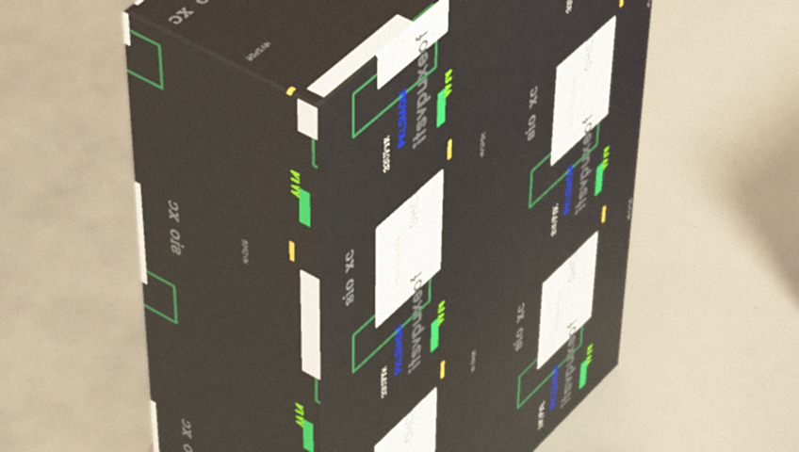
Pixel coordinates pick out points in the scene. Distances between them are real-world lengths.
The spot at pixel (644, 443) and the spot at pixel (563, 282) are 8 centimetres apart.
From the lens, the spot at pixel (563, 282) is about 86 centimetres away.
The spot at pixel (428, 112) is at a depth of 73 centimetres.
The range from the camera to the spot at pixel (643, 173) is 101 centimetres.
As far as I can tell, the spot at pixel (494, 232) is 80 centimetres from the camera.
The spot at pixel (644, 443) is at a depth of 91 centimetres.
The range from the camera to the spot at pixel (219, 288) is 75 centimetres.
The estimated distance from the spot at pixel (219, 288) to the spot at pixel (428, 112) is 8 centimetres.
